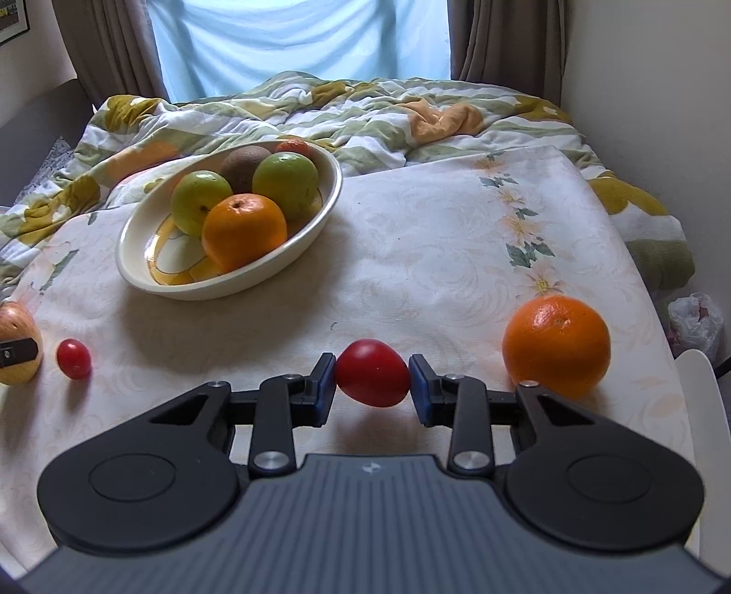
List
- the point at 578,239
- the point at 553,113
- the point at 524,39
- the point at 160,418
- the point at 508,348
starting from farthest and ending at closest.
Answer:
the point at 524,39 > the point at 553,113 > the point at 578,239 > the point at 508,348 > the point at 160,418

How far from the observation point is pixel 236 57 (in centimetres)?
117.7

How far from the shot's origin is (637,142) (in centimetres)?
62.5

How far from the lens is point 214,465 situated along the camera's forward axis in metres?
0.05

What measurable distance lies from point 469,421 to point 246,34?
1594 millimetres

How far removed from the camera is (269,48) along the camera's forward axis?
116.1 centimetres

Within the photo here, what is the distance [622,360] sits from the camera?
15.6cm

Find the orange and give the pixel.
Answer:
(556,345)

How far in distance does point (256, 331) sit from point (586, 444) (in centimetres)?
18.4

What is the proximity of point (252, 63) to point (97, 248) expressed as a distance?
52.06 inches

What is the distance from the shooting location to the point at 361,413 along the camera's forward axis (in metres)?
0.16

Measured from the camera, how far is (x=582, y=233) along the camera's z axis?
22.6 cm

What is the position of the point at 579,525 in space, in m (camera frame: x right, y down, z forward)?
(0.032, 0.038, 0.035)

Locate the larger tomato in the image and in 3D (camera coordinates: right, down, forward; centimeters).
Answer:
[372,379], at (0.1, 3.6, 12.3)

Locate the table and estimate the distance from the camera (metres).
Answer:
(411,256), 0.231 metres

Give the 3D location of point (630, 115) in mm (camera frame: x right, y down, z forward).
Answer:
(693, -439, 622)

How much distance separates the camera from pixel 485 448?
0.06 m

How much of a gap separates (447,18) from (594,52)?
62.0 cm

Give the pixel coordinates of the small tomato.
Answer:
(73,358)

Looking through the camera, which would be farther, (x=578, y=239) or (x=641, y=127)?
(x=641, y=127)

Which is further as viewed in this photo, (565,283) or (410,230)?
(410,230)
